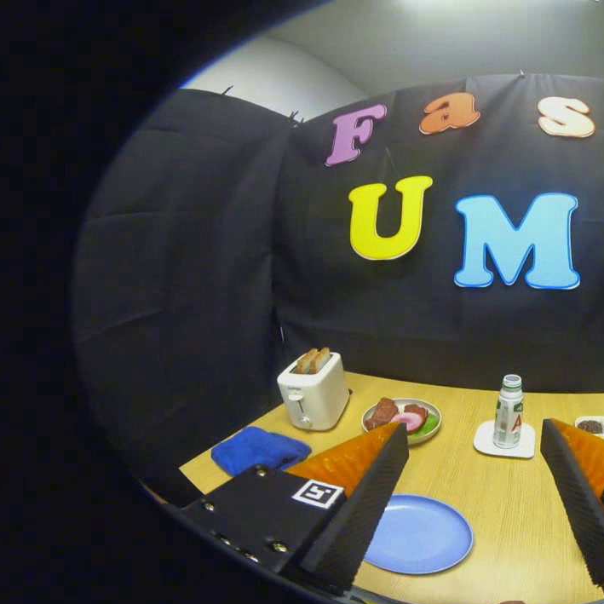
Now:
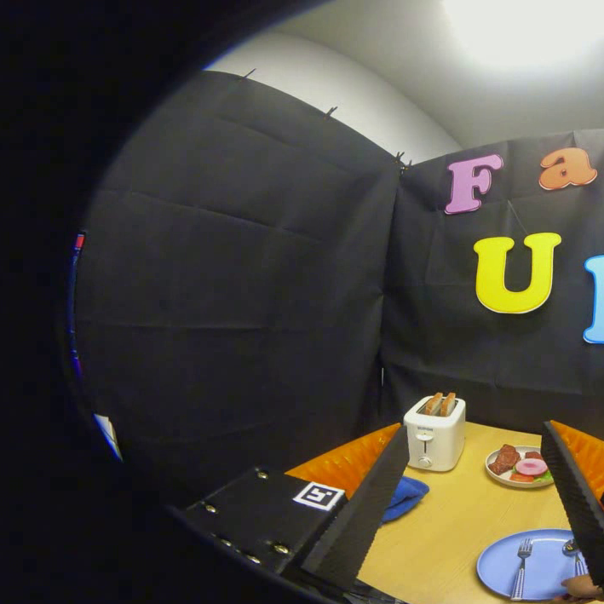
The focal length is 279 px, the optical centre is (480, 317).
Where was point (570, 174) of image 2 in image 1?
[451, 117]
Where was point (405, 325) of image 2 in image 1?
[292, 283]
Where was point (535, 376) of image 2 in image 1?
[411, 324]
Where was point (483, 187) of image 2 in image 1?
[363, 137]
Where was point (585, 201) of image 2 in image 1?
[464, 144]
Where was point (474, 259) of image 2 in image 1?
[348, 208]
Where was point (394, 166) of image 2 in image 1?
[286, 126]
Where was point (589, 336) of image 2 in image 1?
[459, 279]
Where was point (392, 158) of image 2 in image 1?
[284, 118]
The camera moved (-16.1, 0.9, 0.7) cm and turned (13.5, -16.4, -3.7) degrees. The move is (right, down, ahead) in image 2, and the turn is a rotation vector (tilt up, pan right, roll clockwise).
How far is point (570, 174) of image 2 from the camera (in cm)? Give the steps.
Match in image 1: (451, 117)
Lens distortion: too large to triangulate
Depth by eye ≈ 91.6 cm
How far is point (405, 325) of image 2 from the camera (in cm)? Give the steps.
Match in image 1: (292, 283)
Lens distortion: too large to triangulate
Depth by eye ≈ 122.4 cm
